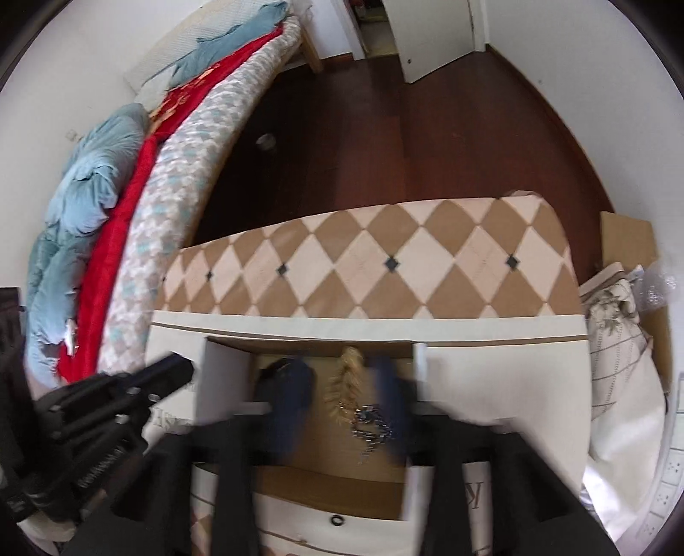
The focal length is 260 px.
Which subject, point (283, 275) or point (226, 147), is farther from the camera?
point (226, 147)

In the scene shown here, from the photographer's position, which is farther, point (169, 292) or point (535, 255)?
point (169, 292)

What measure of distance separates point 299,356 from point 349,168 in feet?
2.898

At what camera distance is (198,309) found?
0.321 metres

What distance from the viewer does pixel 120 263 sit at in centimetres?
41.4

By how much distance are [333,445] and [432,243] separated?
0.215 meters

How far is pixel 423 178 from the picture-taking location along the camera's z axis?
0.827 m

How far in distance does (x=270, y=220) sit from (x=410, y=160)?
57.9 centimetres

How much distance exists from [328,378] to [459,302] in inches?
5.44

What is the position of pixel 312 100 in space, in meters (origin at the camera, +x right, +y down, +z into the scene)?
(-0.160, -1.115, 1.249)

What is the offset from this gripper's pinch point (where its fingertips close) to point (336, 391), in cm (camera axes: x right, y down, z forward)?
(-0.4, 5.3, 9.5)

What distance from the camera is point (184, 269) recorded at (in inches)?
14.17

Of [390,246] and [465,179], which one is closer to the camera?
[390,246]

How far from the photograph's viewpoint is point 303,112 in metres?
1.223

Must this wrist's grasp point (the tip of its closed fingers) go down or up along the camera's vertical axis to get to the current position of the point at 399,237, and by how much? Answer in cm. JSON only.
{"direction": "up", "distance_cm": 9.1}

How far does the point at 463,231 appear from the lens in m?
0.242

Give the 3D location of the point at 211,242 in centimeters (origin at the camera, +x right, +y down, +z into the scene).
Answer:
(-19.1, -7.2, 35.6)

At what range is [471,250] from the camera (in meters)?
0.233

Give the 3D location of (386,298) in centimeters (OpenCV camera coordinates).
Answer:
(4.3, 0.7, 24.5)

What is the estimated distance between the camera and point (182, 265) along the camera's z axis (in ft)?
1.191

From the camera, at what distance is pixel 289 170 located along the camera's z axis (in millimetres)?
1054

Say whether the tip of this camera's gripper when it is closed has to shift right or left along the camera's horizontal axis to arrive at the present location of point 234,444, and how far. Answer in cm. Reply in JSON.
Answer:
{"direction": "left", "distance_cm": 2.9}

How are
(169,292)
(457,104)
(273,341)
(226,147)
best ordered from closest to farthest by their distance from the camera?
(273,341) < (169,292) < (226,147) < (457,104)

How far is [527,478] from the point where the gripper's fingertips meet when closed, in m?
0.101

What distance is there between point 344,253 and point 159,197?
489 millimetres

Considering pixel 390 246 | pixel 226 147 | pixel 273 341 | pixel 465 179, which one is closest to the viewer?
pixel 273 341

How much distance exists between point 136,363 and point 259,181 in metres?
0.959
